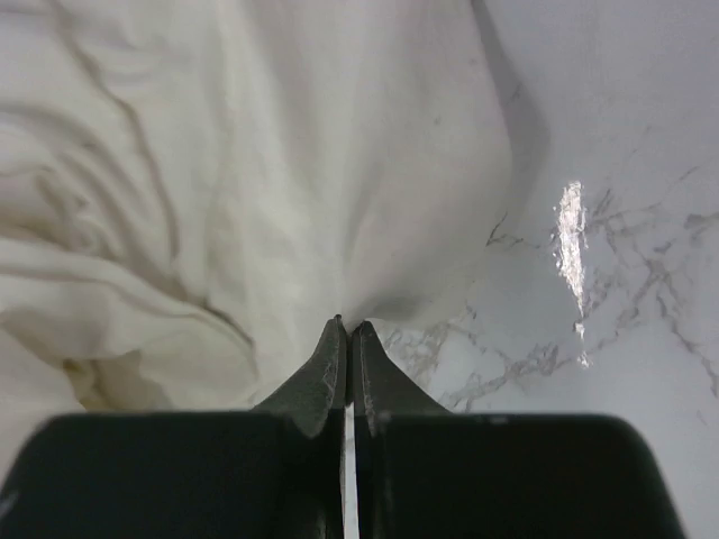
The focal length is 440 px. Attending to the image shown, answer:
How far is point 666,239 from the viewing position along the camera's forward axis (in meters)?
0.15

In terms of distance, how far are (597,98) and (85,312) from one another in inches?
9.63

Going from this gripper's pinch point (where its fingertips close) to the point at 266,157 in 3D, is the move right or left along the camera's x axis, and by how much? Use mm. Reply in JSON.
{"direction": "left", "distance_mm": 38}

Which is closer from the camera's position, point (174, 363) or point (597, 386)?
point (597, 386)

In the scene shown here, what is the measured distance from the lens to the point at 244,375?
22.6 centimetres

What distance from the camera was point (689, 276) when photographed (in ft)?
0.50

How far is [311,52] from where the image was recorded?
17.4cm

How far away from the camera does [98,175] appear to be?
8.88 inches

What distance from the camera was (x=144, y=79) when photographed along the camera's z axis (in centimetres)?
20.5

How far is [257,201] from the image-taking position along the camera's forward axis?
0.655 ft

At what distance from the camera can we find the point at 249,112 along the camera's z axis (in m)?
0.19

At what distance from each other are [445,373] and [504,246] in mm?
62

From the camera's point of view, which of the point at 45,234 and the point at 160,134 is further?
the point at 45,234

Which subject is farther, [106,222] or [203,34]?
[106,222]

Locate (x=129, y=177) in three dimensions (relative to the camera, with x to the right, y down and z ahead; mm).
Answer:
(-116, -47, 223)

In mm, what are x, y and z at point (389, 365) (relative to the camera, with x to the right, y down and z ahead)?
(7, 22, 103)

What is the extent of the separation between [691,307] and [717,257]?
0.74 inches

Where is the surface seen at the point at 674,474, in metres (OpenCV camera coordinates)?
(0.124, 0.080, 0.170)

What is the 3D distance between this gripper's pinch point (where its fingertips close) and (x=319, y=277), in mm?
54

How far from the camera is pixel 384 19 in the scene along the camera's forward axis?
0.15 m

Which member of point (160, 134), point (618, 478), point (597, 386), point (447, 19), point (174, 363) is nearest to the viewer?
point (618, 478)

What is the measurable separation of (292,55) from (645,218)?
0.15 m

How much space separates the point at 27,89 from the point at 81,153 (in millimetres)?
47

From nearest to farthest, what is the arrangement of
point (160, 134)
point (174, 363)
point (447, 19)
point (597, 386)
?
point (447, 19)
point (597, 386)
point (160, 134)
point (174, 363)

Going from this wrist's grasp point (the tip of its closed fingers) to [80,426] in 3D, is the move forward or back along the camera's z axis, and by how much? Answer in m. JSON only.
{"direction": "back", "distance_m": 0.115}

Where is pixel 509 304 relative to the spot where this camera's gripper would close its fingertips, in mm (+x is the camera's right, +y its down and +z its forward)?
(63, -7, 26)

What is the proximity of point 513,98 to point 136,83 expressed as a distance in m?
0.17
